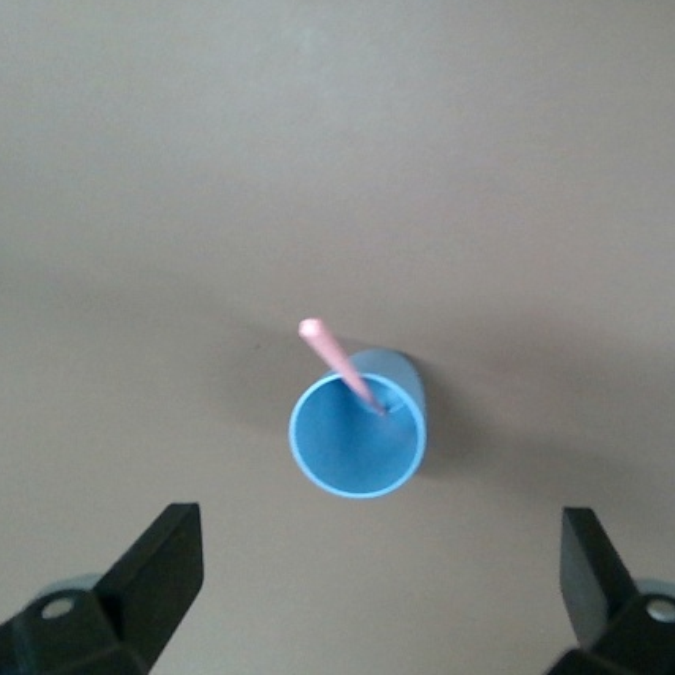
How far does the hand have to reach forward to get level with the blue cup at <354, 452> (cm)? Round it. 24 cm
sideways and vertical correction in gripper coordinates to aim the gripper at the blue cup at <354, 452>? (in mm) left by 36 mm and down by 73 mm
